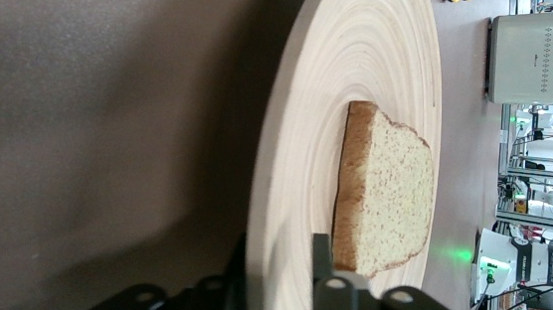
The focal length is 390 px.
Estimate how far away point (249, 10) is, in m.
0.19
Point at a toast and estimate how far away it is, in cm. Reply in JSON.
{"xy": [386, 196], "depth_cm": 27.5}
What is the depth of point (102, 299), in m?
0.13
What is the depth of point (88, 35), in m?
0.12
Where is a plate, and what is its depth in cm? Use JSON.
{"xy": [361, 52], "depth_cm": 24.8}
